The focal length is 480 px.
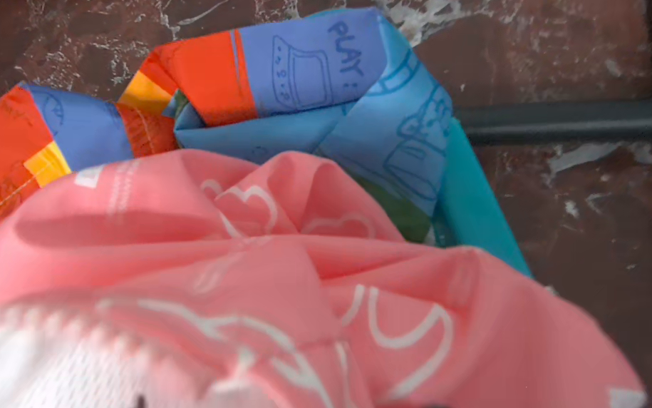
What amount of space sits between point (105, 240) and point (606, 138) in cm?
22.3

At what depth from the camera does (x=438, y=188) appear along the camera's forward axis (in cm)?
16.7

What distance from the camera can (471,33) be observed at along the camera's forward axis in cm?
29.0

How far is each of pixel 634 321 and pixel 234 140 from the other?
20.4 cm

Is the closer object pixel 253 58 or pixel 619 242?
pixel 253 58

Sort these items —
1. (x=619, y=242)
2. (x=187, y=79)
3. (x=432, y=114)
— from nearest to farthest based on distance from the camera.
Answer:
(x=432, y=114)
(x=187, y=79)
(x=619, y=242)

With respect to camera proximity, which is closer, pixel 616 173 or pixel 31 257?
pixel 31 257

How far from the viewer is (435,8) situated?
299 mm

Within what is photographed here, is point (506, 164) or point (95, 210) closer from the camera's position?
point (95, 210)

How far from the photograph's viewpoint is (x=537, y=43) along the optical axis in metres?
0.28

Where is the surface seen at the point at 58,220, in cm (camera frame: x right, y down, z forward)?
(-7.0, 0.4, 12.0)

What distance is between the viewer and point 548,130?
0.782 feet

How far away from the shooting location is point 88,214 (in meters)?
0.12

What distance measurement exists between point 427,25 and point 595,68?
0.308 ft

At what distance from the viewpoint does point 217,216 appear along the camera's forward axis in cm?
13.3

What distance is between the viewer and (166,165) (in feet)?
0.44

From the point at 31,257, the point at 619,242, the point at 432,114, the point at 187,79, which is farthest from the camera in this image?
the point at 619,242

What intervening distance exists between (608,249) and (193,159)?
21.1 cm

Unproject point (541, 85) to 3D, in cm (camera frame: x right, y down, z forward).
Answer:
(11.8, -6.3, 27.5)

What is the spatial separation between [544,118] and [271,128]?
0.471ft

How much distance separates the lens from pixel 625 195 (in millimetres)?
254

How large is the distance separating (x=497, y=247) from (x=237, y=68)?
0.10 metres

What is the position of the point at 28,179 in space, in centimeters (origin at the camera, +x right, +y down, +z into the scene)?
(-12.4, -1.0, 18.9)
